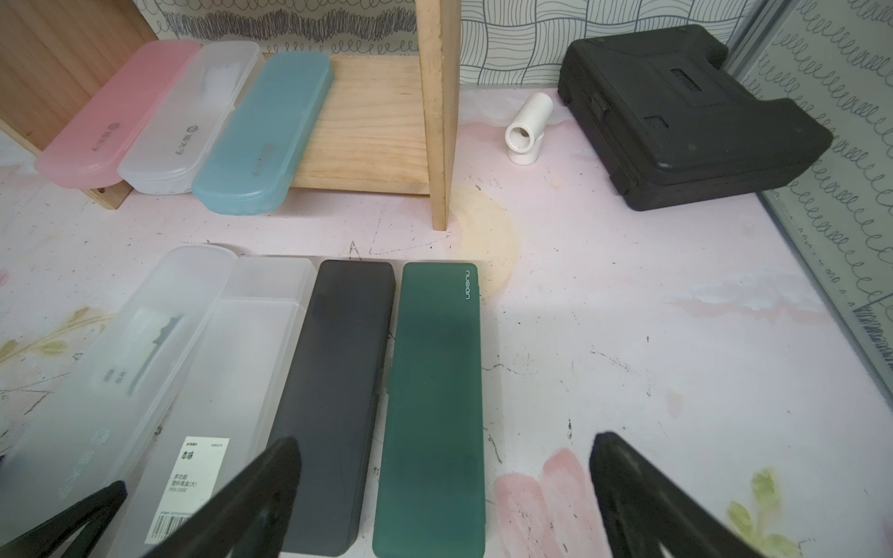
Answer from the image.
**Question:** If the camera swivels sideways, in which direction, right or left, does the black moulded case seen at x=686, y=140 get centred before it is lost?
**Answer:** Right.

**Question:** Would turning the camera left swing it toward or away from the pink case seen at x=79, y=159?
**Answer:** Toward.

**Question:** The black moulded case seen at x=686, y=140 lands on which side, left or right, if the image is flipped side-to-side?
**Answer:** Left.

